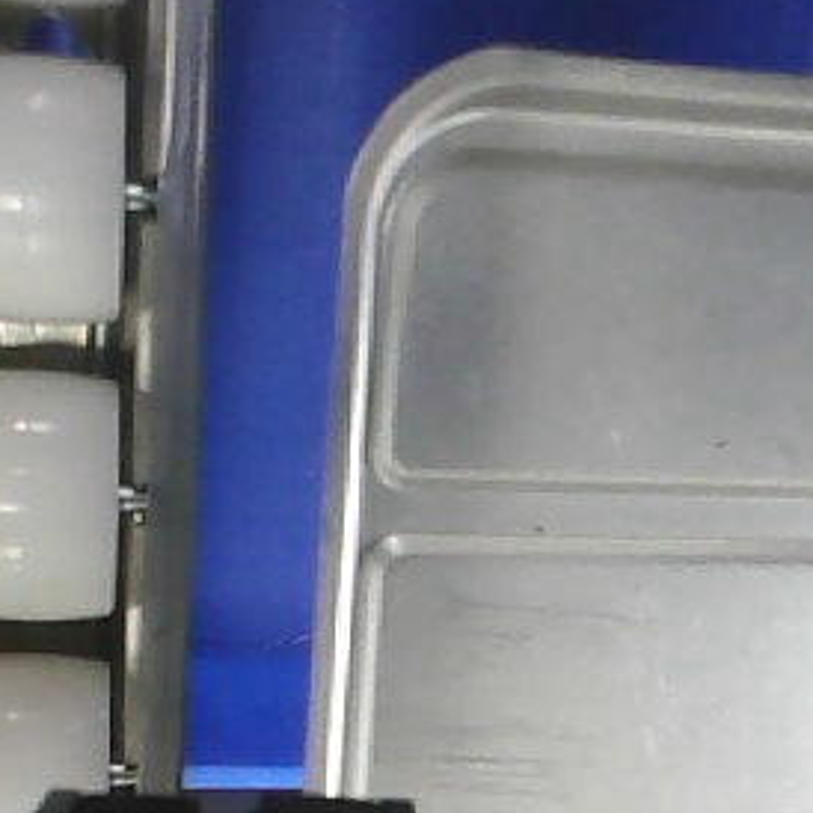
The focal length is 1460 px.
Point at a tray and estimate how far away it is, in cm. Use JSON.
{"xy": [769, 683], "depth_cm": 18.1}
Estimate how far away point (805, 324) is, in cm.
16.7
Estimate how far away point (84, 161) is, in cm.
17.3
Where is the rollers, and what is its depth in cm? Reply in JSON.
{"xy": [22, 502], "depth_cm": 17.8}
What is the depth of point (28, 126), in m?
0.17
